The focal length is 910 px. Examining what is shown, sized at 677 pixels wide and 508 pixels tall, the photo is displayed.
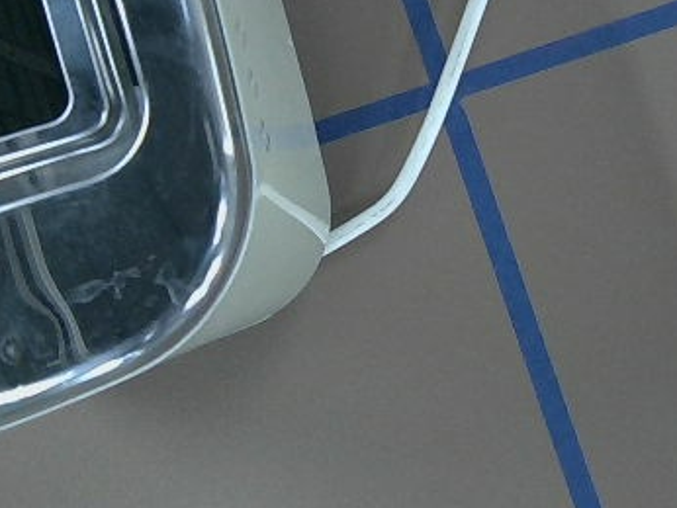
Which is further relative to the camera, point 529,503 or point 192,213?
point 529,503

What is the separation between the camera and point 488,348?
363 millimetres

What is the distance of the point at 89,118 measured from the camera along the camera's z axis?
19.4 cm

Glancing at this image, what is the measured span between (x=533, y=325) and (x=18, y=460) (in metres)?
0.213

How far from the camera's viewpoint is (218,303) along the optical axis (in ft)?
0.659

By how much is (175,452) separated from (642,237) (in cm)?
20.6

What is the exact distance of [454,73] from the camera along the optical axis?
13.73 inches

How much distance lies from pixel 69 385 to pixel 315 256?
154 millimetres

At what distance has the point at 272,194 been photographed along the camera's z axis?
0.231 meters

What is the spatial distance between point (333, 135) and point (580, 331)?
127 mm

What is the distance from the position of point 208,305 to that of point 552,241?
0.652 ft

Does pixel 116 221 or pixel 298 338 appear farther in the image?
pixel 298 338

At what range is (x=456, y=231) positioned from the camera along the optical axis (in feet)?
1.193

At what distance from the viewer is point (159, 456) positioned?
0.378m

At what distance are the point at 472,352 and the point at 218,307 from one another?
18.0 centimetres

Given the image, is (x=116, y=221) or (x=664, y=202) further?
(x=664, y=202)

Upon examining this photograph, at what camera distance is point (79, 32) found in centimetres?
19.4

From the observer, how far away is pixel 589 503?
1.180ft

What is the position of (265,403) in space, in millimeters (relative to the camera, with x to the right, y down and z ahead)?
(-29, 60, 373)

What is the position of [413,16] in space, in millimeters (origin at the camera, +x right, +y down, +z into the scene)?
(31, -97, 365)

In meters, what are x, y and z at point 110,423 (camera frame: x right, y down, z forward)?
(-0.091, 0.067, 0.380)
